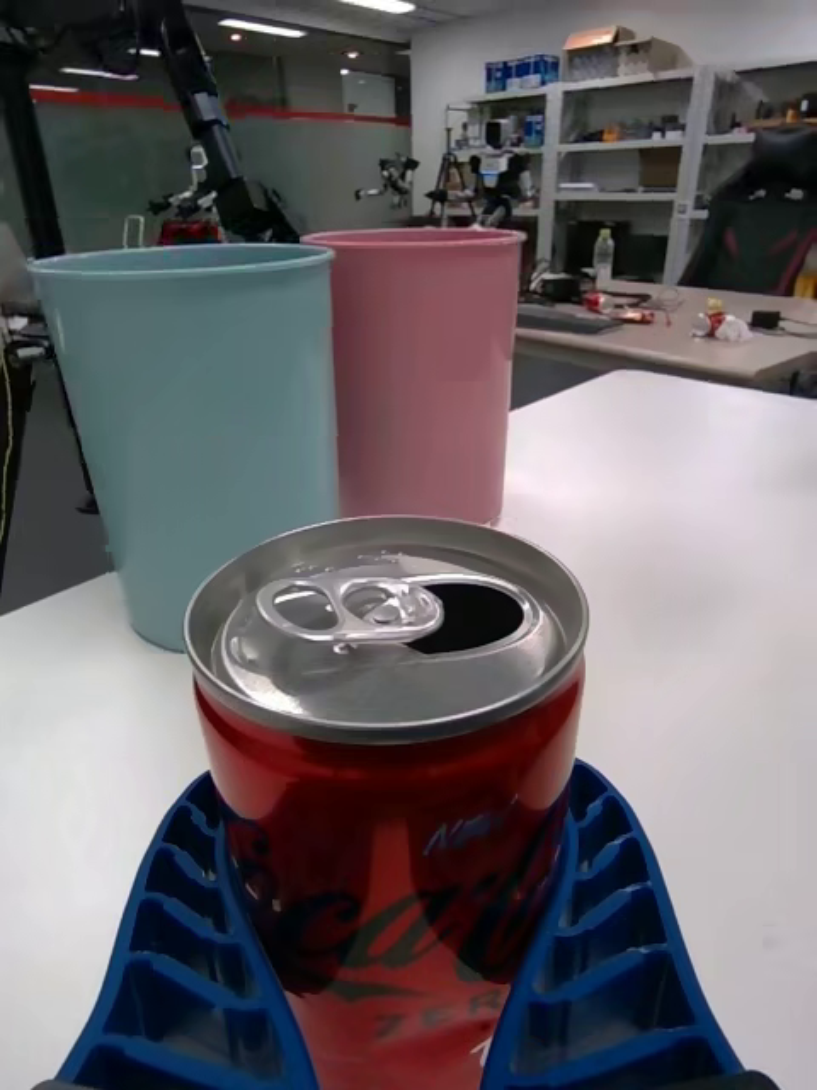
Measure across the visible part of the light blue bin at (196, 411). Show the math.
Physical span ≈ 14.3 cm
Edge pixels: (87, 461), (333, 392)
Apparent span = √((333 − 87)² + (461 − 392)²) = 255 px
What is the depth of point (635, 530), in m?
0.551
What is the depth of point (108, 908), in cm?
26.6
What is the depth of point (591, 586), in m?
0.477
